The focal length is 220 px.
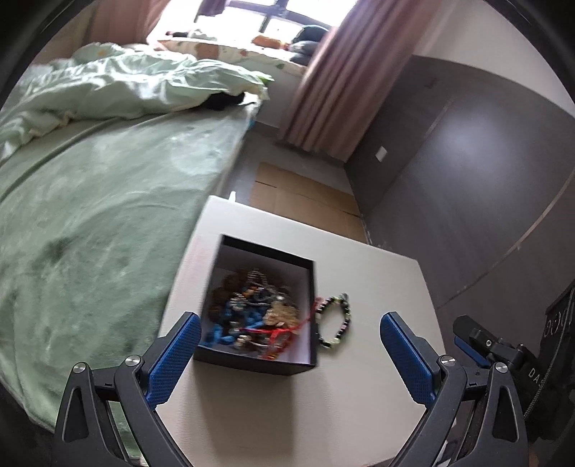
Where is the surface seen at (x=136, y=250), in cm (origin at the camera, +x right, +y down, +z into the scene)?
(-18.1, 0.1, 21.7)

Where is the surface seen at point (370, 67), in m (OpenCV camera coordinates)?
(0.544, -1.219, 1.026)

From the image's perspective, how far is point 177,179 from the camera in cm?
31.6

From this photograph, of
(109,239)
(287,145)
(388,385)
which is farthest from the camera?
(287,145)

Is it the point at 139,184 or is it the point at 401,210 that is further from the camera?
the point at 401,210

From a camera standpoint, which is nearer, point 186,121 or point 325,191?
point 186,121

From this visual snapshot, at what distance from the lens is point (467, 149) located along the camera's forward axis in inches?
24.17

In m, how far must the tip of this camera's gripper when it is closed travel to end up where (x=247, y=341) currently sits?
0.08

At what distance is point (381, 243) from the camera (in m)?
1.08

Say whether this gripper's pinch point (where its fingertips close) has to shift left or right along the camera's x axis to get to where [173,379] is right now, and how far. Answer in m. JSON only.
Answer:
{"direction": "left", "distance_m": 0.048}

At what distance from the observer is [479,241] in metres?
0.54

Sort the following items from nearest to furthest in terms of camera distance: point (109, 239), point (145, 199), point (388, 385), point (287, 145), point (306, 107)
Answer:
point (109, 239), point (388, 385), point (145, 199), point (306, 107), point (287, 145)

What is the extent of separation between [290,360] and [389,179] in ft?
3.90

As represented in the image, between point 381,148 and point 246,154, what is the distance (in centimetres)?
87.6

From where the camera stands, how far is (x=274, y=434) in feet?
0.51

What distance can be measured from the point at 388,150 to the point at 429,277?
2.745 feet

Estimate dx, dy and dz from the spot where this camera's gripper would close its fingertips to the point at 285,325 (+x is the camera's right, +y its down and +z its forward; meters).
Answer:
(-0.004, 0.039, 0.078)

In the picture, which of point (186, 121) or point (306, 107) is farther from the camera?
point (306, 107)

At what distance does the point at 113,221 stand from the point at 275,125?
1.60 meters

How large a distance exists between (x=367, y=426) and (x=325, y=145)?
170.2 centimetres

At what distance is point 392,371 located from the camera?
246 mm

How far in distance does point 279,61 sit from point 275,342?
1671 millimetres

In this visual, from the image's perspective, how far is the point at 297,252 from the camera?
1.041 feet

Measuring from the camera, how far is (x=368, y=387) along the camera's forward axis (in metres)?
0.22

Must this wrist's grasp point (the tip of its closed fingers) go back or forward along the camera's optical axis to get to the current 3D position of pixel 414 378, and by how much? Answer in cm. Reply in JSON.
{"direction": "back", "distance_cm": 6.4}

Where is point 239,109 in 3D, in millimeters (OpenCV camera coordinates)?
(-169, -476, 631)

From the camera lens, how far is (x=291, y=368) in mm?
170
